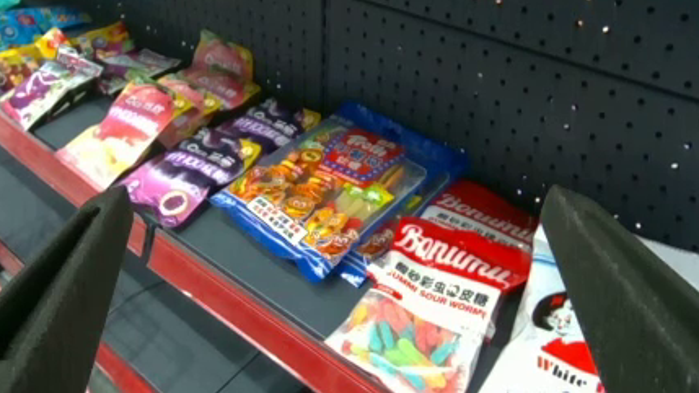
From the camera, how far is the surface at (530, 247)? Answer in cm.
54.1 centimeters
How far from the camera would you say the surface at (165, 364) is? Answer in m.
0.870 meters
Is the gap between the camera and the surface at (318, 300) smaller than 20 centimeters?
no
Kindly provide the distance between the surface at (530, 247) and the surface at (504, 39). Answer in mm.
203 millimeters
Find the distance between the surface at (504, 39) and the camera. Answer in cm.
54.8 centimeters
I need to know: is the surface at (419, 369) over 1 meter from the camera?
no
